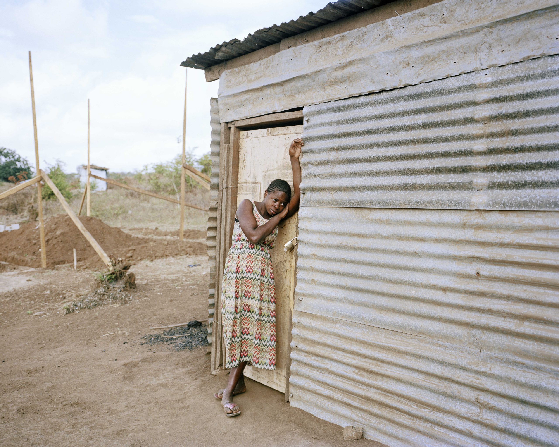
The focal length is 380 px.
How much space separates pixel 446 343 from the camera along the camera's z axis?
98.3 inches

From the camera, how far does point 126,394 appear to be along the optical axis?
3.68 m

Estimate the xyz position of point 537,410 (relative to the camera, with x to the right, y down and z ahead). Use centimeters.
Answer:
(147, 106, 218)

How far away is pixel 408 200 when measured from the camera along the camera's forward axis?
106 inches

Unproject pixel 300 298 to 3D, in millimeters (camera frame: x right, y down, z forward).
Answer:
(181, 651, 3320)

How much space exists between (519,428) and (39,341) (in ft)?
17.9

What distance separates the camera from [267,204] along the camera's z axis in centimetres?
334

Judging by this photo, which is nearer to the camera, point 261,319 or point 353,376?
point 353,376

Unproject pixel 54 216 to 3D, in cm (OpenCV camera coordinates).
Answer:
(-873, -28, 1488)

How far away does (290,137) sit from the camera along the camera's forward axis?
359 centimetres

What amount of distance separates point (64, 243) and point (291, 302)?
1003 centimetres

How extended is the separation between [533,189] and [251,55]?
285 centimetres

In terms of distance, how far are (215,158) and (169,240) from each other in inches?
349

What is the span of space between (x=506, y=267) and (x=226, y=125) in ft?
9.93

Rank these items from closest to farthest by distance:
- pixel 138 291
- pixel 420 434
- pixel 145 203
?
pixel 420 434
pixel 138 291
pixel 145 203

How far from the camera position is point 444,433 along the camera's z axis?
2.49 m

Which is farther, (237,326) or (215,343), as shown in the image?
(215,343)

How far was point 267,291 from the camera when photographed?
350 centimetres

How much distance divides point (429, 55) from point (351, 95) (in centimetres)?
63

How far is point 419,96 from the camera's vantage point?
2.64 meters

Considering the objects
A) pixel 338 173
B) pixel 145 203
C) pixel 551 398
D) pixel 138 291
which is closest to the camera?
pixel 551 398

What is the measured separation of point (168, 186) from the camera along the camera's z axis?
24203mm

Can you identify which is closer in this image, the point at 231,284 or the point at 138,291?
the point at 231,284
